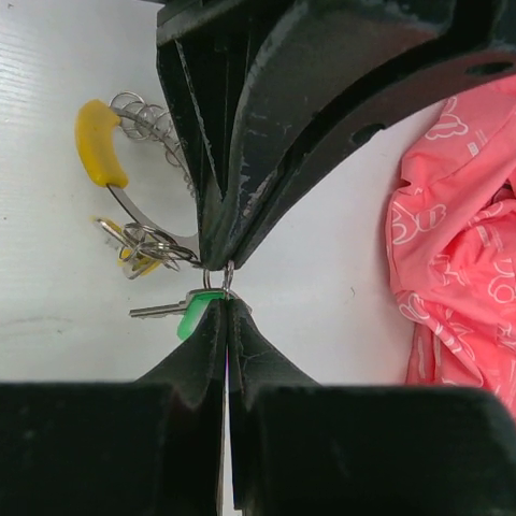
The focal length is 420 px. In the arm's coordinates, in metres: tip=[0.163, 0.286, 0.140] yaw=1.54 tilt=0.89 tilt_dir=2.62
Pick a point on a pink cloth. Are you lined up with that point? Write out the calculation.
Pink cloth: at (514, 190)
Going straight down, the gripper lands at: (122, 262)
Gap right in the picture: about 0.411 m
Gap up in the picture: about 0.052 m
Picture right, in the arm's axes = (cos(yaw), sin(yaw)) = (cos(1.54), sin(1.54)) = (0.031, 1.000)
Picture up, in the arm's axes = (-sin(yaw), cos(yaw)) = (-1.000, 0.031)
Move = gap right * picture right + gap up * picture up = 0.411 * (0.031, 1.000) + 0.052 * (-1.000, 0.031) = (-0.039, 0.413) m
New position = tip + move = (0.163, 0.286) + (-0.039, 0.413) = (0.124, 0.699) m
Length of the move = sqrt((-0.039)^2 + 0.413^2) = 0.415 m
Lined up (within 0.02 m)? 0.415 >= 0.02, so no
